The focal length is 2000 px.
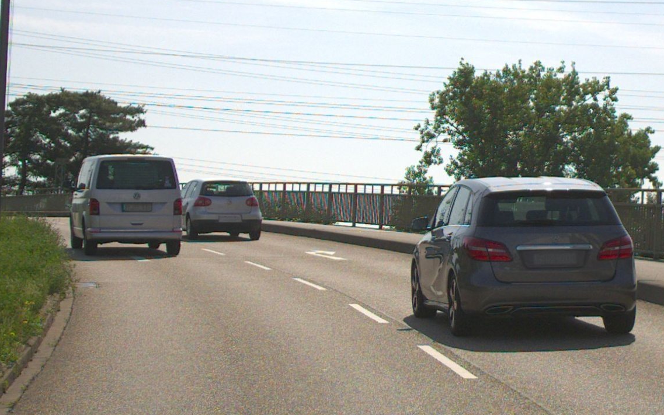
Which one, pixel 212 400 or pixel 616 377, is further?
pixel 616 377

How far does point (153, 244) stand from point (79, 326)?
54.4 ft

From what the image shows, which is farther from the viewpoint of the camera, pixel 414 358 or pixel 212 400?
pixel 414 358

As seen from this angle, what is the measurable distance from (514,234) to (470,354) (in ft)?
3.95

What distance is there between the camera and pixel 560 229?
18.1 metres

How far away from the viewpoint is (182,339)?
19.6m

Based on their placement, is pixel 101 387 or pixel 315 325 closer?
pixel 101 387

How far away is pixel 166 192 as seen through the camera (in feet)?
124

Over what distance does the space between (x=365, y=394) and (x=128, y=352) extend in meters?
4.10

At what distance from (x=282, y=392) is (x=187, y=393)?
697 millimetres

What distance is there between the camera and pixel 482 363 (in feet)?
55.3

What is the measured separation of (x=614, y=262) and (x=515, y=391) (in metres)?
3.74

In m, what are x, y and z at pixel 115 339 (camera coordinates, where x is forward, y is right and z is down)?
(19.70, -2.12, 1.29)

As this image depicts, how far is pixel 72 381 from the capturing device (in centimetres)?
1580

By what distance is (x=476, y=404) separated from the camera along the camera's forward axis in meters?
13.8

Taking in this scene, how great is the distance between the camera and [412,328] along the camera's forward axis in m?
21.0

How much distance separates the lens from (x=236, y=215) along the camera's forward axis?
1832 inches

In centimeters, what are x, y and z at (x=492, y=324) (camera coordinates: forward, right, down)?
(1840, 148, 107)

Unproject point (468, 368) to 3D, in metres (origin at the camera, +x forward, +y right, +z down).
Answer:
(16.59, 1.13, 1.33)

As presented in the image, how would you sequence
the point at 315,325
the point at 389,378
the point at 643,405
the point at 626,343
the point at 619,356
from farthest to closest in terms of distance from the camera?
the point at 315,325 > the point at 626,343 > the point at 619,356 > the point at 389,378 > the point at 643,405

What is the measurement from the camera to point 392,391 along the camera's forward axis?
584 inches

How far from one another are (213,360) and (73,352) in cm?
143

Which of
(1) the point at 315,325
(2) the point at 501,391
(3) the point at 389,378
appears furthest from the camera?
(1) the point at 315,325
